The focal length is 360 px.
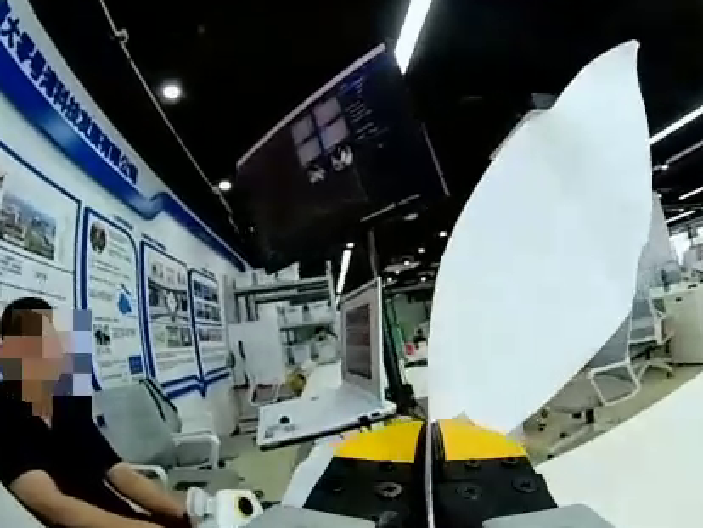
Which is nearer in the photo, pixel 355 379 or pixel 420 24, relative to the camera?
pixel 355 379

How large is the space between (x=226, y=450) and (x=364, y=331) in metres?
3.142

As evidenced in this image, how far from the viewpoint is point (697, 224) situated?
4.000m

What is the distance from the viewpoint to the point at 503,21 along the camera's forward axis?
199.4 cm

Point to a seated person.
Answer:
[55,493]

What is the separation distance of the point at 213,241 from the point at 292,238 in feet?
12.712

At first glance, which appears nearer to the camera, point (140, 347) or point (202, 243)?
point (140, 347)

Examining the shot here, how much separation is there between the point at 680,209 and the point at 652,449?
260.56 inches

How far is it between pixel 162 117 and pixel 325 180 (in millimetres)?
2515

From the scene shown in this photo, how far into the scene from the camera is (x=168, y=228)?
3.020 metres

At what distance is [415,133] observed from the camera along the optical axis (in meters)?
0.641

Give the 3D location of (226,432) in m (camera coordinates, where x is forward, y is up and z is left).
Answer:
(3.402, -1.771, 1.426)

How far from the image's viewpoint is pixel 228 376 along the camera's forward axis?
4.024 m

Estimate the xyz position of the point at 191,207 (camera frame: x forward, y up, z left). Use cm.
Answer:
(365.4, 59.7, 180.4)

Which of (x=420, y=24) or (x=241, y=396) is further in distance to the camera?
(x=241, y=396)

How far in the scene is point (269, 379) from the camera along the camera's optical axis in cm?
435.6

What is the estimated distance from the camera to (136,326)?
2.168 meters

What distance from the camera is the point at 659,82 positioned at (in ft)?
7.456

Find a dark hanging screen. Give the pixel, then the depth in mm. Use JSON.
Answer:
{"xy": [337, 174], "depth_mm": 778}
